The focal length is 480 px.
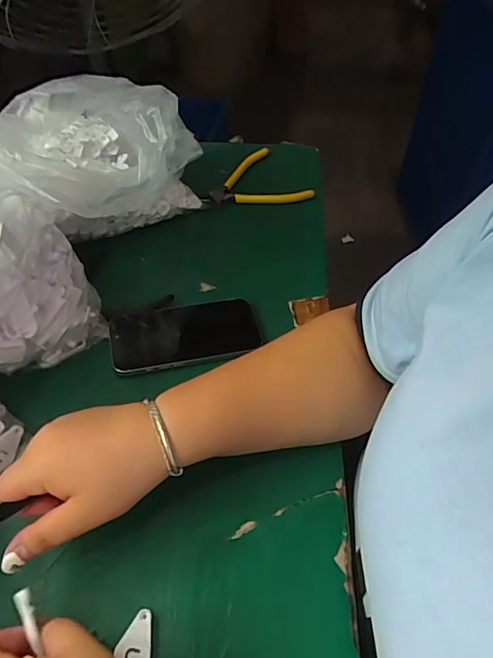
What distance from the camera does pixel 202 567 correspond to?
0.354 m

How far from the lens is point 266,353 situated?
377 millimetres

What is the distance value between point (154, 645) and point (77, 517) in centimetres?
10.4

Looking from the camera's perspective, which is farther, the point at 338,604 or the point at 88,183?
the point at 88,183

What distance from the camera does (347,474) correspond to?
1.334 feet

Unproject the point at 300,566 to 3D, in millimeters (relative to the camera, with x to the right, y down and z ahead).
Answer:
(41, 179, 359)

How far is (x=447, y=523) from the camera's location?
8.34 inches

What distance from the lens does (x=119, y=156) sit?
522 mm

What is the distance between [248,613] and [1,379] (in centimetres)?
29.3

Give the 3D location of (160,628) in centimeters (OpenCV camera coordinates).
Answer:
(-6.0, 20.8, 33.0)

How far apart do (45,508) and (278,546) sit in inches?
6.85

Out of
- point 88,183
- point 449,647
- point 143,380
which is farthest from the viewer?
point 143,380

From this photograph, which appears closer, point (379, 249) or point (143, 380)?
point (143, 380)

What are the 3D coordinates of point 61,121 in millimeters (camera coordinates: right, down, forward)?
(-199, -223, 512)

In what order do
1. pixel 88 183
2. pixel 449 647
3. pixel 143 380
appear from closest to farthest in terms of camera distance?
pixel 449 647
pixel 88 183
pixel 143 380

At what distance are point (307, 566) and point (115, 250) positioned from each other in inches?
15.84

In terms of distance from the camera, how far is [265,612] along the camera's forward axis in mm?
338

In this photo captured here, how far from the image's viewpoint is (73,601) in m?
0.338

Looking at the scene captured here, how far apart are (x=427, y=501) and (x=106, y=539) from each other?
248 mm

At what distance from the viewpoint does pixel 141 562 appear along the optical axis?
354 mm

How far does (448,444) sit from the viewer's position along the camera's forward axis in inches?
8.78

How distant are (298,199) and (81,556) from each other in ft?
1.577

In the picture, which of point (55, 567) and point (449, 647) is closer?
point (449, 647)
